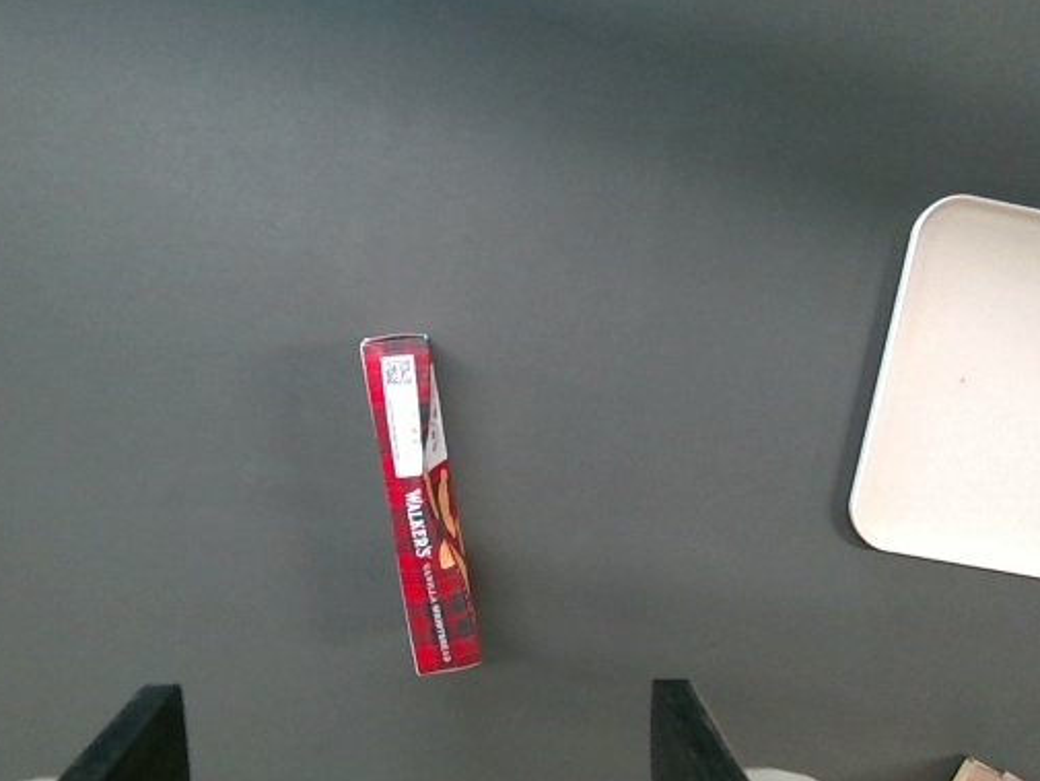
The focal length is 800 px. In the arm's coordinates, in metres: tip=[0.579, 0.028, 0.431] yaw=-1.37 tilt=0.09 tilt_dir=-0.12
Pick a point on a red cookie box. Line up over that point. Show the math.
Red cookie box: pixel (427, 505)
Where the gripper would land: (434, 467)
Gap right in the image ≈ -0.004 m
Gap up in the image ≈ -0.020 m
Image right, in the arm's axes = (cos(yaw), sin(yaw)) = (cos(-1.37), sin(-1.37)) = (0.199, -0.980)
Image up, in the arm's axes = (-sin(yaw), cos(yaw)) = (0.980, 0.199)
Move = gap right · image right + gap up · image up = -0.004 · (0.199, -0.980) + (-0.020) · (0.980, 0.199) = (-0.020, 0.000) m
Target = tip + move = (0.579, 0.028) + (-0.020, 0.000) = (0.559, 0.028) m
Distance to move = √((-0.020)² + 0.000²) = 0.02000 m
Lined up before moving (within 0.02 m)? 0.02000 ≥ 0.02, so no
